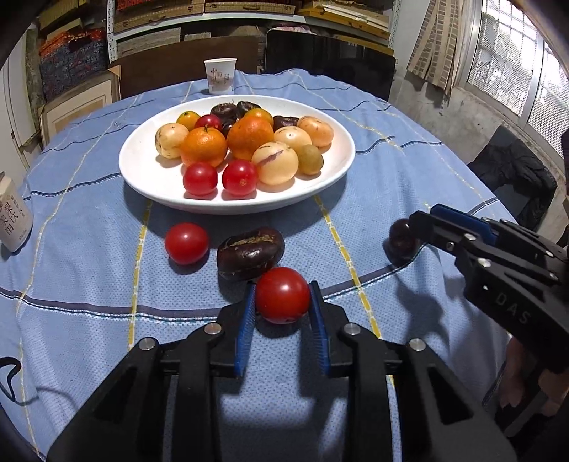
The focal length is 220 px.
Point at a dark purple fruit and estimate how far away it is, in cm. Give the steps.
Location: (245, 255)
Opposite edges: (217, 265), (284, 244)
Span in pixels = sqrt((284 - 217)^2 + (265 - 244)^2) = 70 px
True span: about 4.0 cm
Depth = focal length * true span / span in pixels = 220 * 4.0 / 70 = 12.6 cm
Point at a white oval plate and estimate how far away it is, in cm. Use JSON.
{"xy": [153, 175], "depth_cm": 18.3}
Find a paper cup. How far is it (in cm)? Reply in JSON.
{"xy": [220, 69], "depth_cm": 35.1}
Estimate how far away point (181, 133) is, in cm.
18.6
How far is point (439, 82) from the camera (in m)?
0.83
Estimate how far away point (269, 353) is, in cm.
11.4
